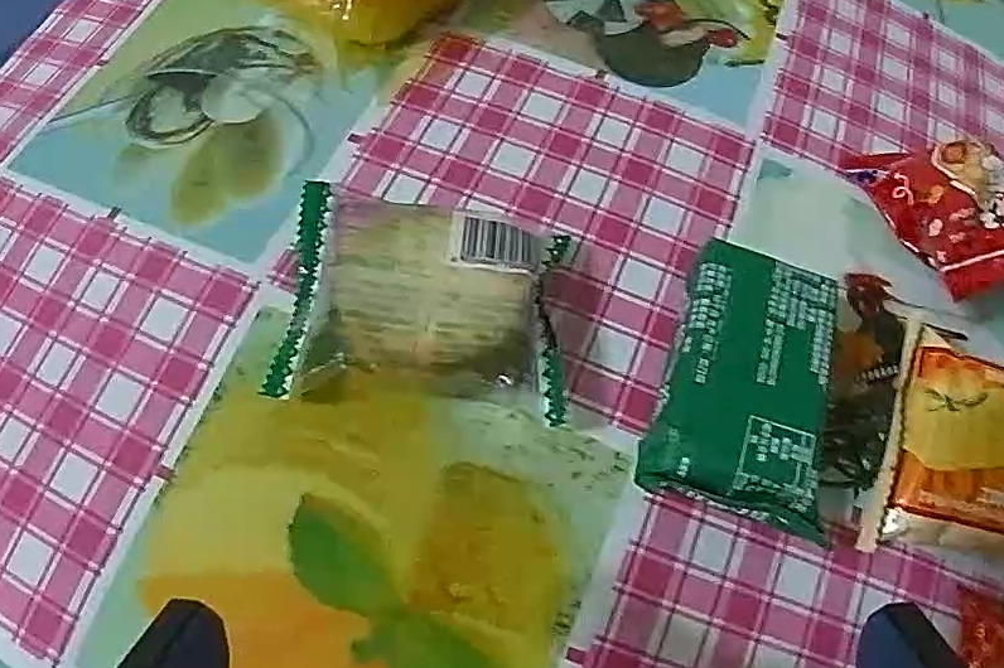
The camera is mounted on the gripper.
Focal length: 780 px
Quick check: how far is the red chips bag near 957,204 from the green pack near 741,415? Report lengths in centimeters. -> Roughly 10.4cm
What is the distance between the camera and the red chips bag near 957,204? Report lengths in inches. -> Roughly 8.2in
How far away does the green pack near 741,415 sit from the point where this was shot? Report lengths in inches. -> Roughly 7.4in
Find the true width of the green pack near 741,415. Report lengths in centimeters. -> Roughly 4.2cm
